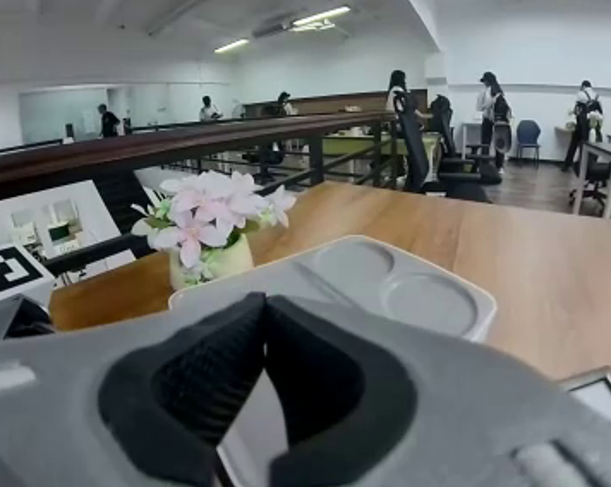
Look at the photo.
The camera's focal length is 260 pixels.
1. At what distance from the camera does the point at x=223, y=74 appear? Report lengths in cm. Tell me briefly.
Roughly 467 cm.
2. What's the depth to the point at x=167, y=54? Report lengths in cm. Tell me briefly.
Around 405 cm.
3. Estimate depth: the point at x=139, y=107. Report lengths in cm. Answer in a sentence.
The point at x=139, y=107 sits about 413 cm away.
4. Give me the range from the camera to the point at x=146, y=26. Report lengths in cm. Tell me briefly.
344 cm from the camera.
